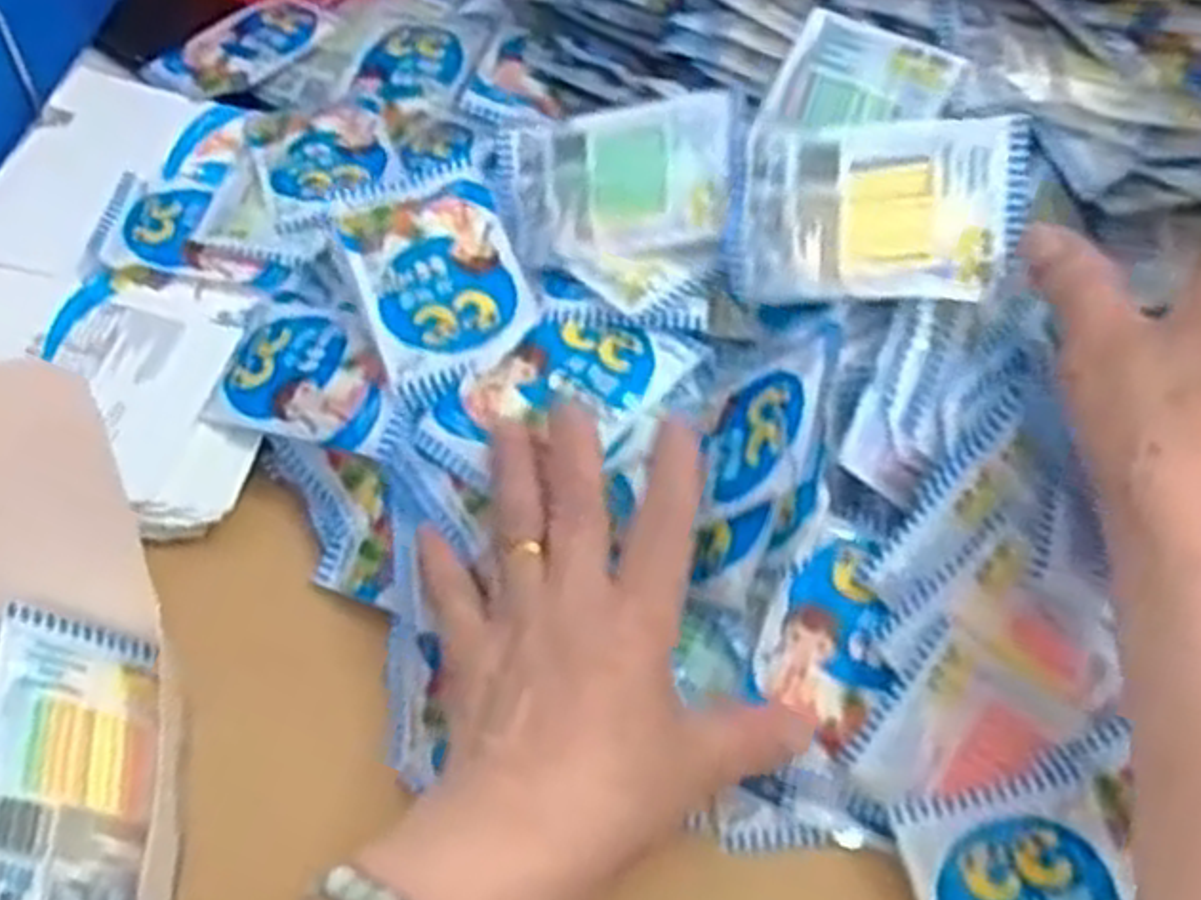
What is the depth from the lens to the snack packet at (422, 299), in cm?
53.6
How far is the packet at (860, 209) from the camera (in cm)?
47.9
